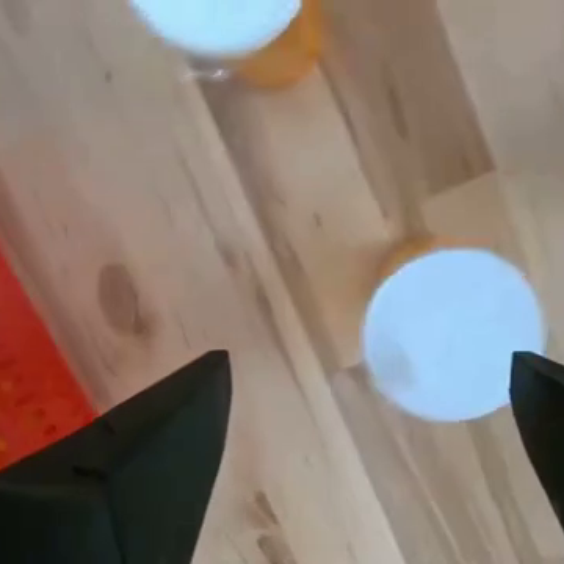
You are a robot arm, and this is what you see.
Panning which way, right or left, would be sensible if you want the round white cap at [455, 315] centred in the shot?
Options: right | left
right
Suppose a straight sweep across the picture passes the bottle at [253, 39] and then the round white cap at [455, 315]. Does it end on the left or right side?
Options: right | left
right
